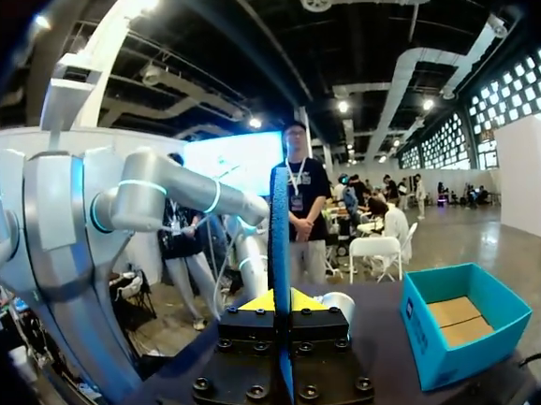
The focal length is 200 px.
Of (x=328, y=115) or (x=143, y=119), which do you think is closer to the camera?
(x=143, y=119)

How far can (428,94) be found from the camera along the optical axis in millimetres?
4058

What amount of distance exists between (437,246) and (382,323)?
3563mm

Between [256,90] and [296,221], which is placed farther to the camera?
[256,90]

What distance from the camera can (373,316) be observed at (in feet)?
1.632

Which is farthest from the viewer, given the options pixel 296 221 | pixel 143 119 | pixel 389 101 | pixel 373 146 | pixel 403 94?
pixel 373 146

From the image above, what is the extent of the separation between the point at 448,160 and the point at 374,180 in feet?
10.125

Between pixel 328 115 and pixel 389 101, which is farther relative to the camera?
pixel 328 115

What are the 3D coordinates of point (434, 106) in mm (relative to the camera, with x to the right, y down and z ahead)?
(5461, -3479, 4350)

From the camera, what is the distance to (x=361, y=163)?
635.7cm

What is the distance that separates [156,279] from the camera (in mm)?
2705

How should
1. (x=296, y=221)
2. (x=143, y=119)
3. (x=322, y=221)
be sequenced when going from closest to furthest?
(x=296, y=221) → (x=322, y=221) → (x=143, y=119)

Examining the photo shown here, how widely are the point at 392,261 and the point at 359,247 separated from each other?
65.6 centimetres

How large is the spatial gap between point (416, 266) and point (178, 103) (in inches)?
228.80

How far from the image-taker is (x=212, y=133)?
5.385 meters

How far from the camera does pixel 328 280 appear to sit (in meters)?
2.407

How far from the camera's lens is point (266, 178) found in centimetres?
195.2

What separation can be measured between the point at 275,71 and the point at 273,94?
2.862 ft

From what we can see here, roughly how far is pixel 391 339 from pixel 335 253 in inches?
113.16

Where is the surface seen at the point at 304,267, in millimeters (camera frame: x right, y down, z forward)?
(272, 525, 1504)

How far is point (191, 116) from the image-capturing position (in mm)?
4684

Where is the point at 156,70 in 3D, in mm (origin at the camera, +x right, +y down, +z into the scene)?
(-2258, -2610, 2728)

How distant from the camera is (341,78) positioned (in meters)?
4.493
